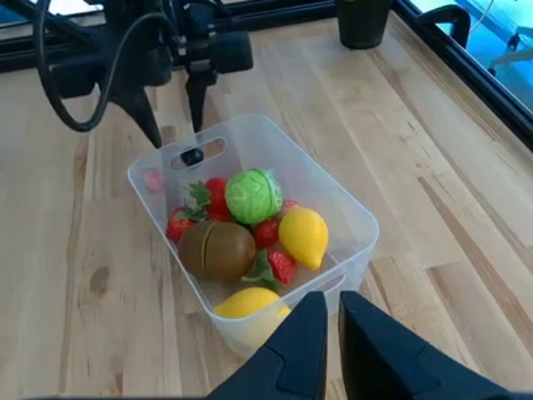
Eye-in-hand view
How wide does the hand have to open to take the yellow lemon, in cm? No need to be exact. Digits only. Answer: 4
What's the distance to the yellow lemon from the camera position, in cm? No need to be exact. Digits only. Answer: 33
